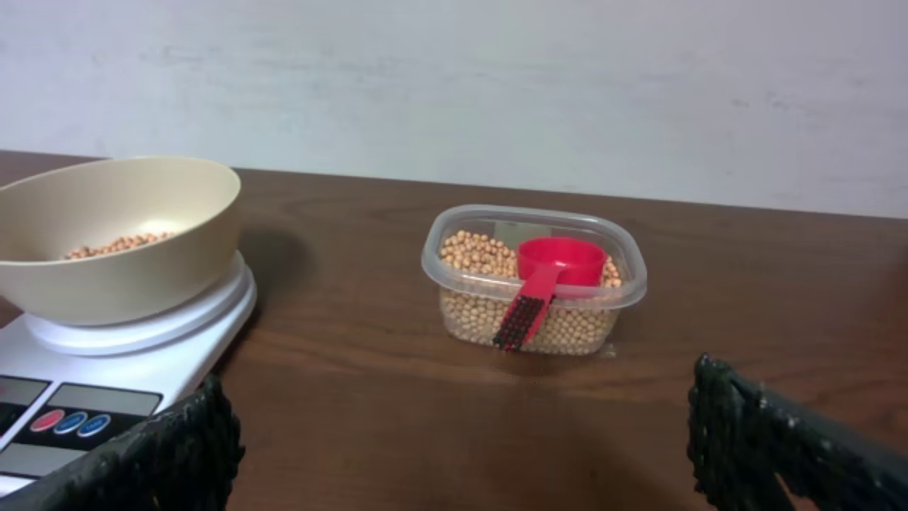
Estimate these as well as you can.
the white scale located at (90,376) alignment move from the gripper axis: 22 centimetres left, 12 centimetres down
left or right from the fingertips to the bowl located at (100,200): left
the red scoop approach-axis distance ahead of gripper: 26 centimetres
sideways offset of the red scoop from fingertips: 8 centimetres right
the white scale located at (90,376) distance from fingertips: 30 centimetres
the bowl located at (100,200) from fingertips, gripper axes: 28 centimetres left, 4 centimetres down, 28 centimetres forward
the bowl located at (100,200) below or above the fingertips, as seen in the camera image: above
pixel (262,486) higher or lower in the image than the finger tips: lower
